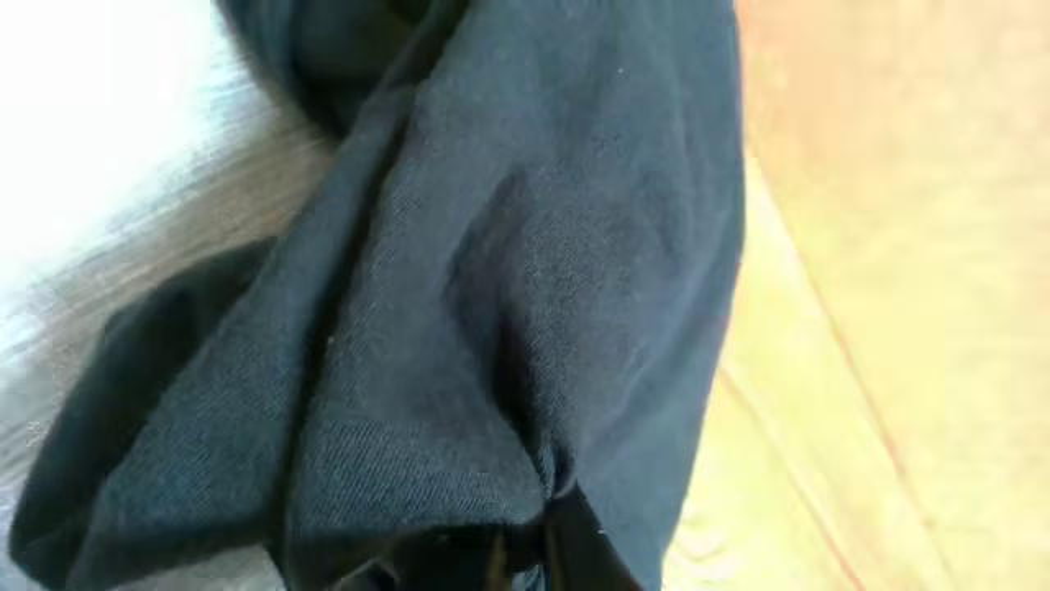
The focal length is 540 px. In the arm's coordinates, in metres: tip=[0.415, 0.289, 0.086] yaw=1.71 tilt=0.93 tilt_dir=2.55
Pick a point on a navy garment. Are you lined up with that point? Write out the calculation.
Navy garment: pixel (355, 342)
Spot straight below the gripper: (317, 445)
Offset right in the image ~ -0.026 m (measured in the arm's xy plane; from this camera angle, the point appears right of the landing spot)
Offset up in the image ~ 0.025 m
Image right, in the arm's axes = (cos(yaw), sin(yaw)) = (cos(1.71), sin(1.71)) = (-0.139, 0.990)
Image up, in the arm's axes = (-sin(yaw), cos(yaw)) = (-0.990, -0.139)
Move = offset right * image right + offset up * image up = -0.026 * (-0.139, 0.990) + 0.025 * (-0.990, -0.139) = (-0.021, -0.029) m
New position = tip + move = (0.415, 0.289) + (-0.021, -0.029) = (0.394, 0.260) m
Distance to move = sqrt((-0.021)**2 + (-0.029)**2) = 0.036 m
Lined up (within 0.02 m)? 0.036 >= 0.02, so no
